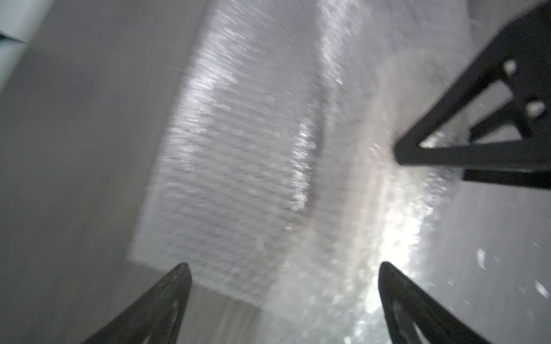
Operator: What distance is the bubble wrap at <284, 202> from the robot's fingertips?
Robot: That's about 9.6 centimetres.
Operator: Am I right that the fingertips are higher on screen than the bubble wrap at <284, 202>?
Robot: No.
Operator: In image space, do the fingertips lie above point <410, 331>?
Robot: Yes.
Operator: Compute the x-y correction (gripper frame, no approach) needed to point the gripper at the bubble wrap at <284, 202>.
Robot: Shift 0.6 centimetres right and 2.6 centimetres down.
